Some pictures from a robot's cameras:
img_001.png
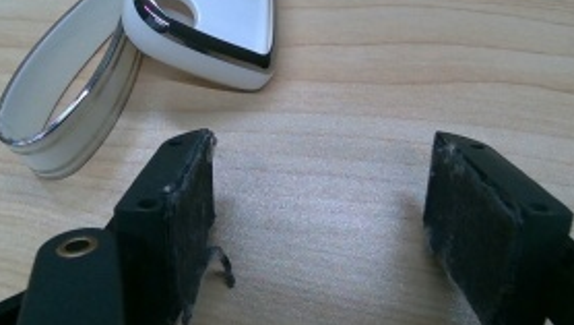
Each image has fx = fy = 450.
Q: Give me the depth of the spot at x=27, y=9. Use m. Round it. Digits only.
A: 0.14
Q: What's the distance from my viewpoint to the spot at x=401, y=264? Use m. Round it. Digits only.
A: 0.10
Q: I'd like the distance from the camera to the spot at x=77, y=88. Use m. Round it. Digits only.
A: 0.12
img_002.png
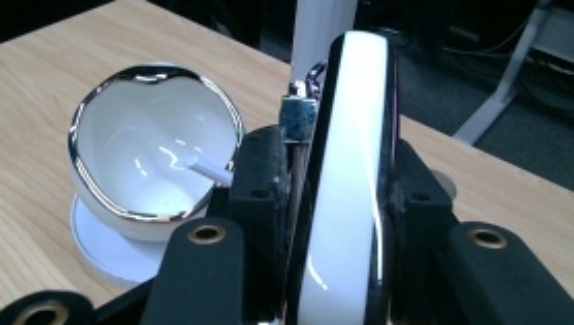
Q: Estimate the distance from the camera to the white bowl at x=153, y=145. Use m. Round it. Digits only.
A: 0.38
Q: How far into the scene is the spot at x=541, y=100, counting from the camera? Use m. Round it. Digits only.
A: 1.70
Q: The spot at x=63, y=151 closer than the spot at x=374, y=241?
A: nope
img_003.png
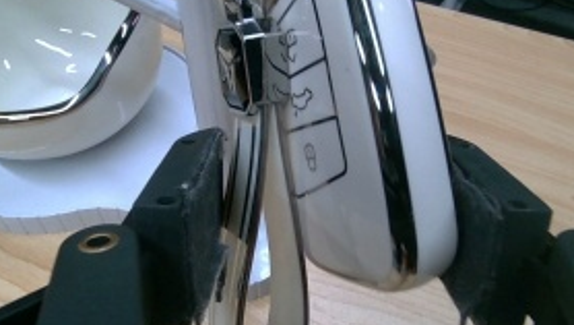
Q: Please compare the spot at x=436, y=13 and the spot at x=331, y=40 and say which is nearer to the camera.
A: spot at x=331, y=40
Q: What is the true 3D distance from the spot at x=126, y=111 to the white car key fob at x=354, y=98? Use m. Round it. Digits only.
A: 0.19
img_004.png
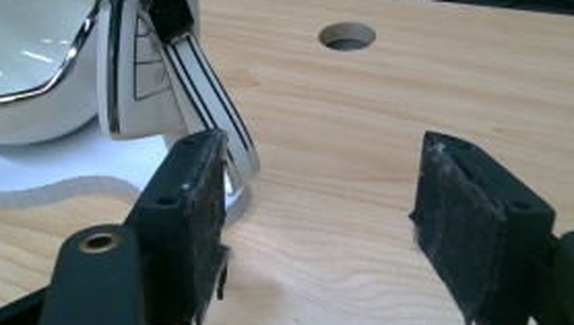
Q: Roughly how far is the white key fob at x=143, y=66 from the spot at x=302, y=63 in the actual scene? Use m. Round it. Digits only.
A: 0.21
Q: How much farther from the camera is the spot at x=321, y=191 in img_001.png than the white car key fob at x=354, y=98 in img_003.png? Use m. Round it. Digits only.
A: 0.04
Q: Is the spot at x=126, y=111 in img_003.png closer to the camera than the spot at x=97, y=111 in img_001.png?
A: nope
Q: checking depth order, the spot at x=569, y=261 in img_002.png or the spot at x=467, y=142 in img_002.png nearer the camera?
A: spot at x=569, y=261 in img_002.png
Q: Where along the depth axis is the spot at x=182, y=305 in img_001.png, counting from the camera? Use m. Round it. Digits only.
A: 0.07
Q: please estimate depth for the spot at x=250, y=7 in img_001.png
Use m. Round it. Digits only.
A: 0.12
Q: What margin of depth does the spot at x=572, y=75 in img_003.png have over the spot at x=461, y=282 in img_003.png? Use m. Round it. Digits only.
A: 0.25
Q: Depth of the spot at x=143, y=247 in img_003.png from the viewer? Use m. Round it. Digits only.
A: 0.07
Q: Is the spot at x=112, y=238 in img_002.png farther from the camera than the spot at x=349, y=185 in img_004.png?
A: yep
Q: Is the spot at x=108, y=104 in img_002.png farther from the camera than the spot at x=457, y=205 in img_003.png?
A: yep
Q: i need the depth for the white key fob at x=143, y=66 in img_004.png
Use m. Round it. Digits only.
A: 0.17
